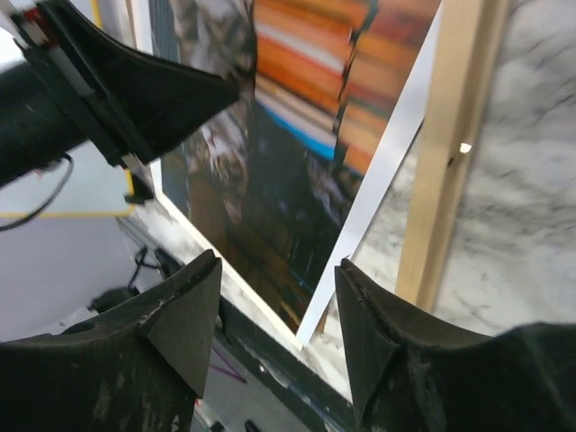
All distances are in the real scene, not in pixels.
As the crow flies, the spot at pixel (254, 288) to the spot at pixel (414, 163) is 262 mm.
The real-world distance between the spot at pixel (508, 268) and the spot at pixel (193, 211) is approximately 350 mm.
In camera coordinates, the spot at pixel (414, 163) has a depth of 197 mm.
The direct distance between the spot at pixel (526, 137) and the spot at pixel (554, 99) works out to 18 mm.
